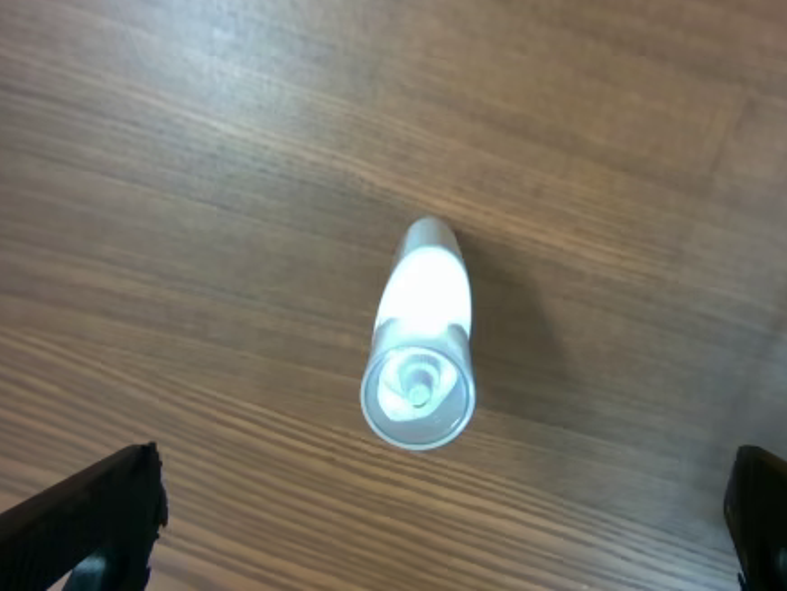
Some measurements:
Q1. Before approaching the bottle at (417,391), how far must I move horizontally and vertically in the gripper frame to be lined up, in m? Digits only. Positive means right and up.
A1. -0.008, -0.027

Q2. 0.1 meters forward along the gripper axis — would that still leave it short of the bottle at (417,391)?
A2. no

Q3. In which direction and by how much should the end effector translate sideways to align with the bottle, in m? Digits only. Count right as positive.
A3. -0.008

